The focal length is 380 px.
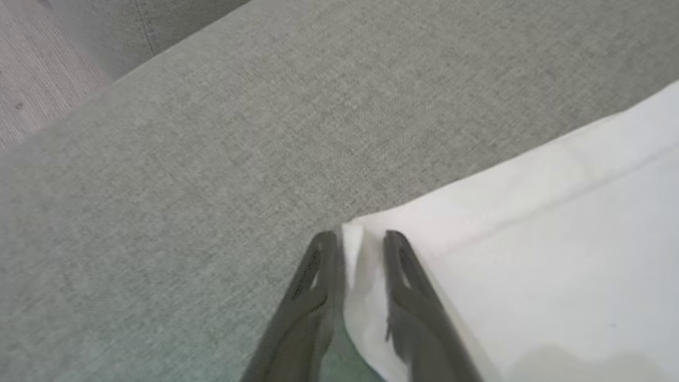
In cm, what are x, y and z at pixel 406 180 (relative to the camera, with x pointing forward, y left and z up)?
(11.6, -2.1, 0.3)

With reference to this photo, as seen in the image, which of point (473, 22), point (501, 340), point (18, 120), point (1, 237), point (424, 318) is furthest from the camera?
point (18, 120)

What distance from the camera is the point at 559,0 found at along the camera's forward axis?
0.471ft

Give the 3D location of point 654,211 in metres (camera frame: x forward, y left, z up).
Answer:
(0.106, -0.093, -0.006)

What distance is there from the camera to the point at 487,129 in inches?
4.80

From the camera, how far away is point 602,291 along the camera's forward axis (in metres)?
0.098

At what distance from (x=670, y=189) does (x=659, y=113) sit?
29 mm

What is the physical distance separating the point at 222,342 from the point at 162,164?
0.198ft

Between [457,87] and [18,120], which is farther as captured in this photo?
[18,120]

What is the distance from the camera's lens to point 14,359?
102 mm

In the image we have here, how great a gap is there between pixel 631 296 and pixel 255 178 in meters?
0.114

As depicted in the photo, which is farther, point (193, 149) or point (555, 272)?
point (193, 149)

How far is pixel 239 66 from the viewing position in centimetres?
14.1

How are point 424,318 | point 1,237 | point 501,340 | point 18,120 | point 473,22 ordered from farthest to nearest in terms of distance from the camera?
point 18,120
point 473,22
point 1,237
point 501,340
point 424,318

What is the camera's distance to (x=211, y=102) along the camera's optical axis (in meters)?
0.134

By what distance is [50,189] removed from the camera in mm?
125

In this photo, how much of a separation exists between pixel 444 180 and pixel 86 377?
11.4 cm

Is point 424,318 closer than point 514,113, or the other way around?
point 424,318

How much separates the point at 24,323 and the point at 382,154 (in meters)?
0.115

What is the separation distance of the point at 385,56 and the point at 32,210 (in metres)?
0.127

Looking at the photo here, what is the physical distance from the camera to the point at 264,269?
4.25 inches

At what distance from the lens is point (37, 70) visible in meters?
0.569

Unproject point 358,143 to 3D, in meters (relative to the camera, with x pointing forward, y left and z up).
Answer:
(0.122, -0.006, 0.015)
